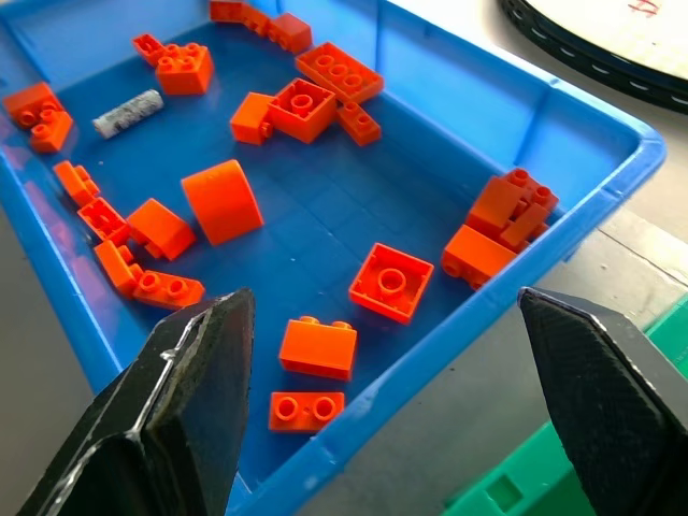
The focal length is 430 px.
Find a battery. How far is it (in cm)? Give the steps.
Pixel: (128, 113)
Opposite edges: (97, 131), (160, 96)
Apparent span = √((160 - 97)² + (131 - 96)²) = 72 px
True span ≈ 4.7 cm
Distance = focal length × true span / apparent span = 430 × 4.7 / 72 = 28.1 cm
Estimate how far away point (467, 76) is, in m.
0.230
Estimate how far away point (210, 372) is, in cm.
6.9
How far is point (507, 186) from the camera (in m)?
0.216
